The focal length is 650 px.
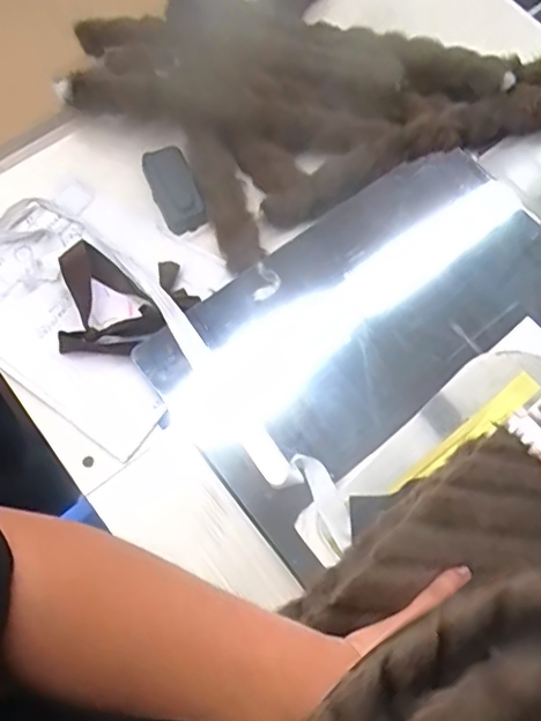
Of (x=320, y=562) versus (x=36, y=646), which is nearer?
(x=36, y=646)

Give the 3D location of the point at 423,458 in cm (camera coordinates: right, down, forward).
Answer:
(15.2, 9.7, 64.9)

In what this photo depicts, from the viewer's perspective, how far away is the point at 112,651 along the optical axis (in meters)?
0.361

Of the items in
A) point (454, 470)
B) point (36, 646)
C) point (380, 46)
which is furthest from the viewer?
point (380, 46)

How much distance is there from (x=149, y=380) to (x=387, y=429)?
0.248m

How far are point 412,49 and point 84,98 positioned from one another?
0.376 m

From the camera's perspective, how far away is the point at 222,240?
722 millimetres

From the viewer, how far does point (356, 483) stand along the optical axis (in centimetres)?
63.4

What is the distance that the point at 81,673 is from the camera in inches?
14.14

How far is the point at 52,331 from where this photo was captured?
0.679 metres

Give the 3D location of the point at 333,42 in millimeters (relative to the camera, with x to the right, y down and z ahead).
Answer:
(73, -368, 756)

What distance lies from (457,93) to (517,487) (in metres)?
0.470

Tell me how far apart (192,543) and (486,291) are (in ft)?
1.323

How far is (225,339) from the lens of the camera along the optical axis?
2.240 feet

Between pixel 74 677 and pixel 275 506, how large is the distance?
11.40 inches

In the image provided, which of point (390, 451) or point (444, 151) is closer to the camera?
point (390, 451)

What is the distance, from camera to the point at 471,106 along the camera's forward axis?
0.748 m

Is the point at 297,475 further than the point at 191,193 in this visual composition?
No

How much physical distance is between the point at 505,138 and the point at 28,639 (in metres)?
0.710

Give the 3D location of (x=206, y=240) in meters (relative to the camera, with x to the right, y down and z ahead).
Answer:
(-0.072, -0.135, 0.731)

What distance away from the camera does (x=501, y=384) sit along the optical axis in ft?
2.188

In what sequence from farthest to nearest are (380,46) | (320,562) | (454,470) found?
(380,46) > (320,562) > (454,470)

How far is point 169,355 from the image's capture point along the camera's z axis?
670 millimetres
